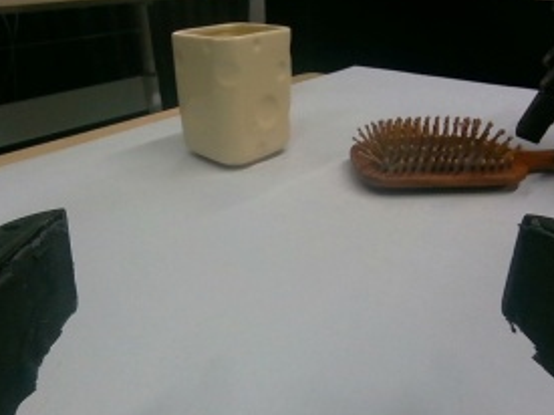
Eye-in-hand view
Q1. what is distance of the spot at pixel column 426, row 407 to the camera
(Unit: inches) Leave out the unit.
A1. 7.0

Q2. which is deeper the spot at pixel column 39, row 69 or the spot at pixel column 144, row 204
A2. spot at pixel column 39, row 69

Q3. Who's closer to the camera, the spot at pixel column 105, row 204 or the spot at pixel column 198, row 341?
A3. spot at pixel column 198, row 341

